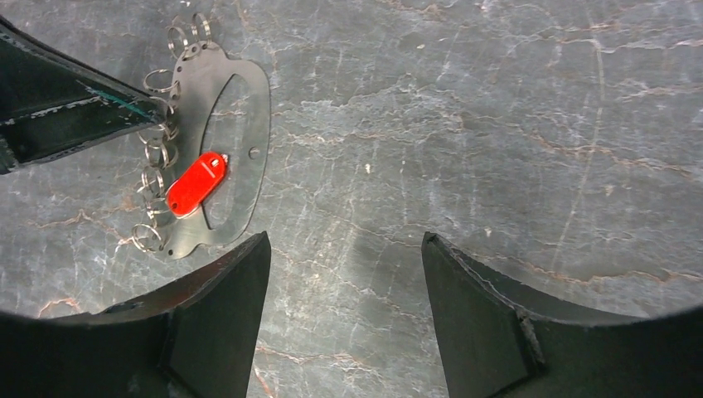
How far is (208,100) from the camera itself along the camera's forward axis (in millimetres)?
244

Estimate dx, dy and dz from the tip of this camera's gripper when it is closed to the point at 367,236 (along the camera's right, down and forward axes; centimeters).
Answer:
(1.2, 0.4, 5.1)

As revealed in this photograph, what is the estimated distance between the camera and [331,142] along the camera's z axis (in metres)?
0.213

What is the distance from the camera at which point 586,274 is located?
16.7 centimetres

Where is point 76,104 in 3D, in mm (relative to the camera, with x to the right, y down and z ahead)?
(-152, -53, 197)

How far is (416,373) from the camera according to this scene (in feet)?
0.610

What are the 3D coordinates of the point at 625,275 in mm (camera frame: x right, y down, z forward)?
(126, 34, 162)

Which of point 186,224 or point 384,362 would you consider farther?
point 186,224

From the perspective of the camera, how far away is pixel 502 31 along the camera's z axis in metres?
0.189

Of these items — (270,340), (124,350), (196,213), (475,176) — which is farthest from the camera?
(196,213)

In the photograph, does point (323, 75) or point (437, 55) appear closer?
point (437, 55)

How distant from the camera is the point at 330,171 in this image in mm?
211

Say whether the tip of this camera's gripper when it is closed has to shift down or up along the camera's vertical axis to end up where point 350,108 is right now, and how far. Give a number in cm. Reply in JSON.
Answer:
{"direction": "up", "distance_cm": 7.1}

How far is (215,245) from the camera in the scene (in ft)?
0.757

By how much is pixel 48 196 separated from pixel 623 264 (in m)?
0.387

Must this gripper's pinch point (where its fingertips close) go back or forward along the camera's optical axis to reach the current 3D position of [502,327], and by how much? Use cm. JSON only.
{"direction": "back", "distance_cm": 7.7}

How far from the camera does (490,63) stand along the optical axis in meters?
0.189

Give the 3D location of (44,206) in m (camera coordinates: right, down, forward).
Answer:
(-0.245, 0.005, 0.284)

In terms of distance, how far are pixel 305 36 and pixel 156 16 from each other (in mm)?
129

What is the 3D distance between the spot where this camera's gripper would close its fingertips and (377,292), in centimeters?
6.0

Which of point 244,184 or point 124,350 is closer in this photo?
point 124,350

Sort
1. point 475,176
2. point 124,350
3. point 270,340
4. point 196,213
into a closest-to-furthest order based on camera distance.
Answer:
point 124,350 < point 475,176 < point 270,340 < point 196,213

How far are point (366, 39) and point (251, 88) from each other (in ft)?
0.263

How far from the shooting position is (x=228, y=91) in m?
0.239

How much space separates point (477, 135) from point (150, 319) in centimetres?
17.1

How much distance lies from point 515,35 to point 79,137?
247mm

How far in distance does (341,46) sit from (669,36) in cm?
16.3
